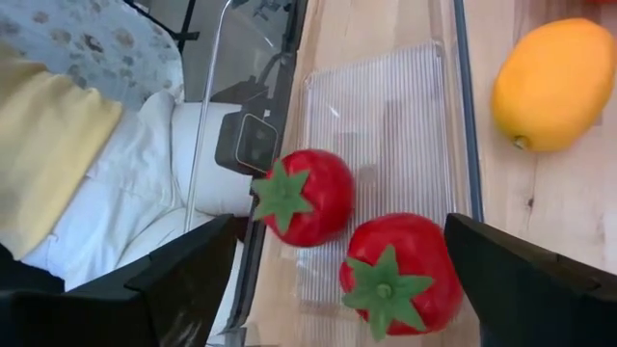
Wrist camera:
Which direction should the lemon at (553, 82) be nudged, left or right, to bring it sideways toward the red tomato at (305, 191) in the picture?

Left

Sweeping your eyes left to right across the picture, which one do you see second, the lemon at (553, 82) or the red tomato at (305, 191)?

The lemon

